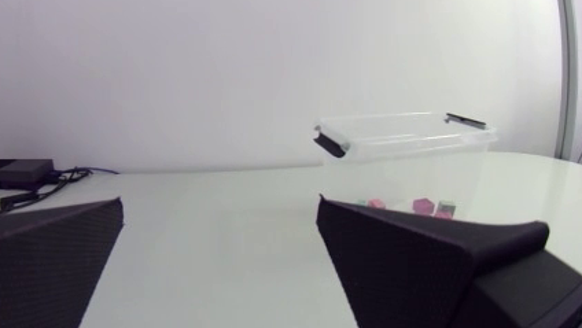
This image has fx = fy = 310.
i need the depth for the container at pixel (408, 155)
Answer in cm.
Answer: I'd say 38.1cm.
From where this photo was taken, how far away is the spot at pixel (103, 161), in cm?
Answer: Around 74.6cm.
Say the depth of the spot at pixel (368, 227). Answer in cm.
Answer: Depth: 8.2cm.
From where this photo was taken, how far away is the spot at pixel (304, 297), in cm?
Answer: Roughly 36.7cm.
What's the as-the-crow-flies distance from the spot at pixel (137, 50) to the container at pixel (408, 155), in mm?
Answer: The distance is about 661mm.
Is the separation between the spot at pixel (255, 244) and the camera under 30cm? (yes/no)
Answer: No.
